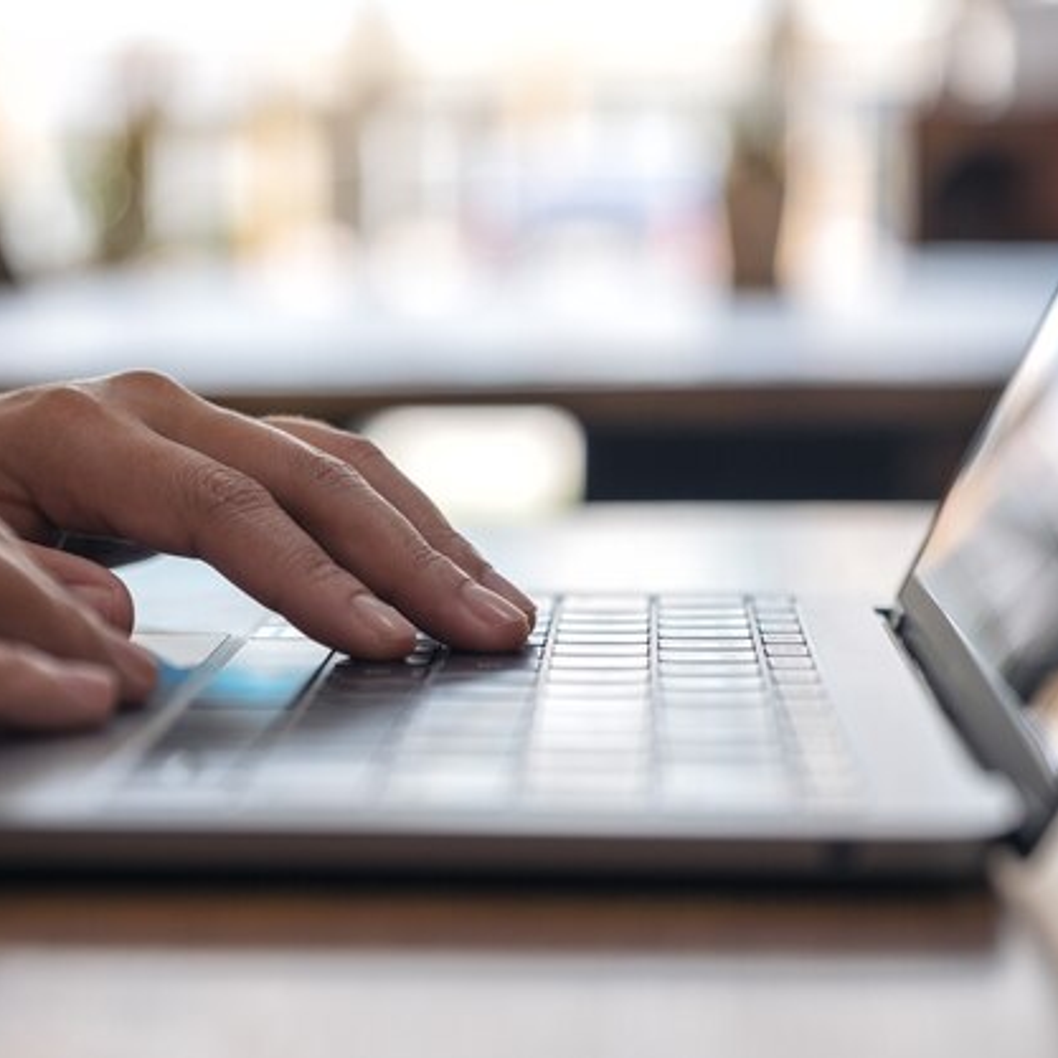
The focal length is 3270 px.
Q: Judge whether the laptop keyboard at [523, 719] lies more than 80 cm away from the camera. Reply YES or NO.
A: NO
Q: depth from camera for pixel [130, 790]
(in centimeters)
A: 47.0 cm
Q: is pixel [326, 594] nearer to camera compared to pixel [825, 787]
Reply YES or NO.
A: NO
Q: In this image, is pixel [1005, 891] over 20 cm away from the camera? Reply YES or NO.
A: YES
